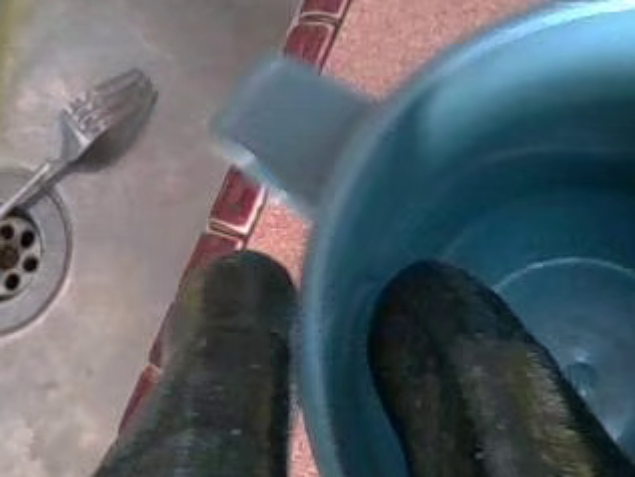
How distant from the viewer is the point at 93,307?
14.89 inches

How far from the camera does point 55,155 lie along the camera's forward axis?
0.397m

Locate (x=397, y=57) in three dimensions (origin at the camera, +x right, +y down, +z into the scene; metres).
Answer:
(0.019, -0.044, 0.197)

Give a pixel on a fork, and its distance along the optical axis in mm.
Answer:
[41,177], 394 mm

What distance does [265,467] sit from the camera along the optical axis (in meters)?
0.061

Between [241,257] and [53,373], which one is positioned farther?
[53,373]

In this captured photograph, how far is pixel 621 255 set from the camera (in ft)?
0.471

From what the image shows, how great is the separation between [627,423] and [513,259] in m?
0.034

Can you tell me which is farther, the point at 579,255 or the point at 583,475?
the point at 579,255

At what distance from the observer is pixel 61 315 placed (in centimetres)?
38.0

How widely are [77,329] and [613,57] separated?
32.5 centimetres

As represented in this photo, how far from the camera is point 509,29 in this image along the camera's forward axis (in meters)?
0.092

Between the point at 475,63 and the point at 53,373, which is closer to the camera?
the point at 475,63

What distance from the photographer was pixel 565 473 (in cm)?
6.3

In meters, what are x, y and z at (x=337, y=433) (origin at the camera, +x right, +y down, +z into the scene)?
(0.002, 0.020, 0.083)

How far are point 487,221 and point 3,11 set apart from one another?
358mm

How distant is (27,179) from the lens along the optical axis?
398mm
